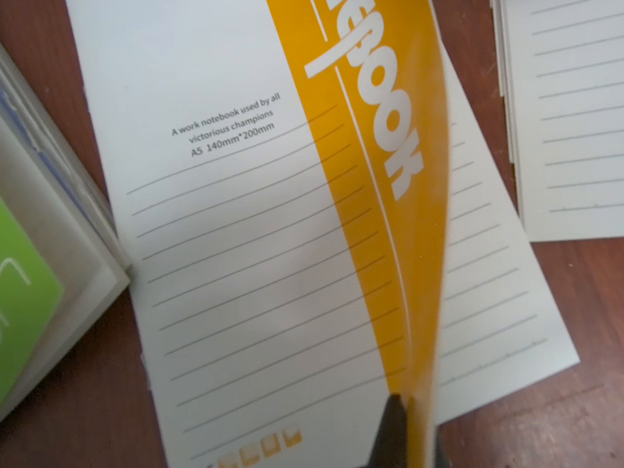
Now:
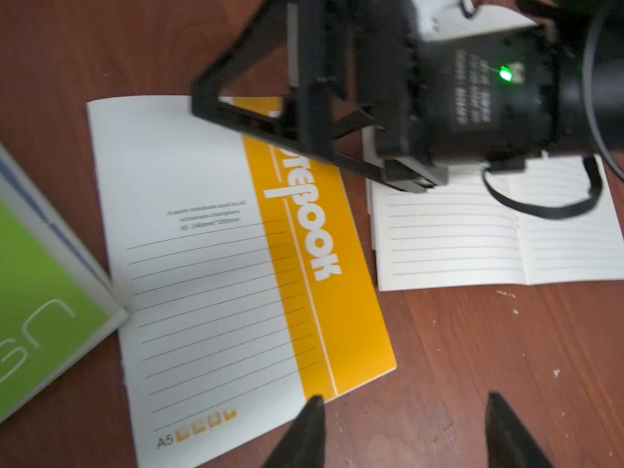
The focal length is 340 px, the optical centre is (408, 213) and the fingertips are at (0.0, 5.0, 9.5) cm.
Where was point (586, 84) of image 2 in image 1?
out of view
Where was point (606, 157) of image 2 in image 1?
out of view
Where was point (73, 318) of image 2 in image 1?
[29, 286]
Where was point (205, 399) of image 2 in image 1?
[254, 414]
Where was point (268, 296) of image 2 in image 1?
[329, 244]
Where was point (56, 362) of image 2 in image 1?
[35, 349]
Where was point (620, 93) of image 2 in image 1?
out of view
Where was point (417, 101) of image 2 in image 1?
out of view
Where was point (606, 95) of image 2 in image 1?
out of view
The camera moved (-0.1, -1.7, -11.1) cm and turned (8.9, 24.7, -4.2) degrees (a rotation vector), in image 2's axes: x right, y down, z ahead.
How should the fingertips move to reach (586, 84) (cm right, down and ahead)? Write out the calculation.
Same point in image 1: out of view, so can't triangulate
Depth by eye: about 13.2 cm
Right of the camera: about 6.9 cm
Down from the camera: about -4.7 cm
Offset = (right, down, depth) - fingertips = (6.9, -4.7, 13.2) - (0.0, 5.0, 9.5) = (6.9, -9.7, 3.7) cm
If I closed now, would that point be between the fingertips? no
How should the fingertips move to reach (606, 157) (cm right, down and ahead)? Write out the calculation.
Same point in image 1: out of view, so can't triangulate
Depth by eye: about 14.0 cm
Right of the camera = (x - centre x) * depth / focal length = (606 - 408) * 14.0 / 340 = 8.2 cm
Down from the camera = (y - centre y) * depth / focal length = (157 - 213) * 14.0 / 340 = -2.3 cm
Offset = (right, down, depth) - fingertips = (8.2, -2.3, 14.0) - (0.0, 5.0, 9.5) = (8.2, -7.3, 4.5) cm
If I closed now, would that point be between the fingertips? no
